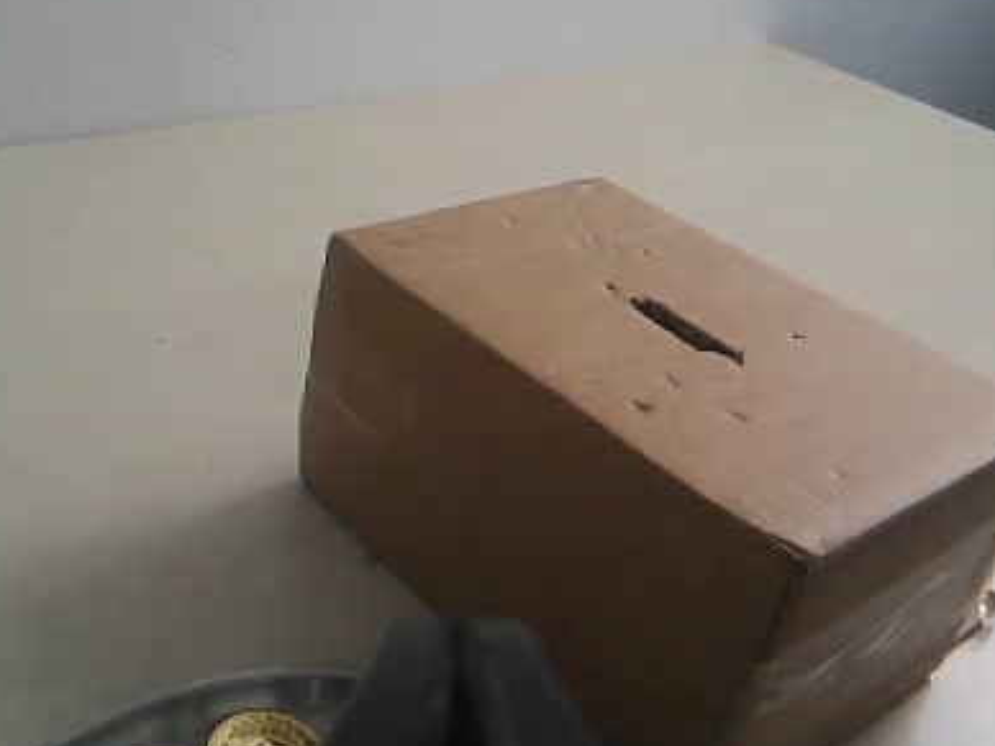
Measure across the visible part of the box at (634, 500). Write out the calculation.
Actual size ≈ 23.0 cm
Edge pixels: (313, 334), (941, 660)
Size in the image = √((941 − 313)² + (660 − 334)²) = 708 px
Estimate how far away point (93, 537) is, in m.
0.43
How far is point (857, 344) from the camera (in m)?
0.39
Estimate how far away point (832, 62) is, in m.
1.15
